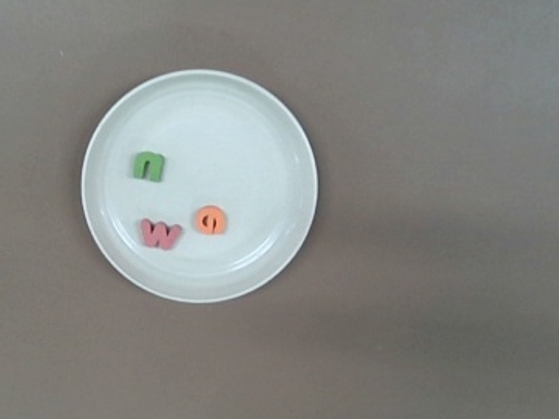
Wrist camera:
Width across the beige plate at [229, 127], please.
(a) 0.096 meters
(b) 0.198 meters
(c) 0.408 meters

(b)

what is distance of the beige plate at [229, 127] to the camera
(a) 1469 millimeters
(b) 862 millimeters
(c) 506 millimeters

(c)

